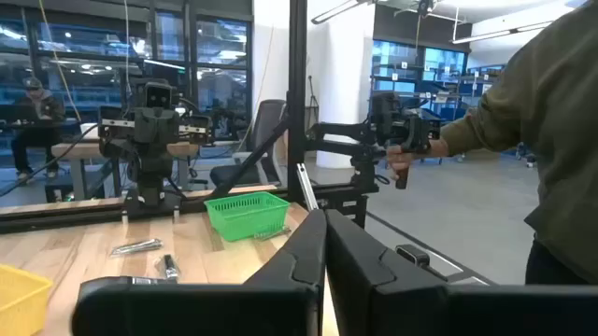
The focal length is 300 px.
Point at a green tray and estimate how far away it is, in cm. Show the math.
Position in the image: (248, 215)
Edge pixels: (211, 222), (287, 209)
Apparent size = sqrt((287 - 211)^2 + (222 - 209)^2) = 77 px
Physical size: about 16.2 cm
Distance from the camera = focal length * physical size / apparent size = 300 * 16.2 / 77 = 63.1 cm
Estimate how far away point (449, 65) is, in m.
5.120
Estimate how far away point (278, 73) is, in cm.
431.7
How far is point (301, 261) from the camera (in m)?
0.067
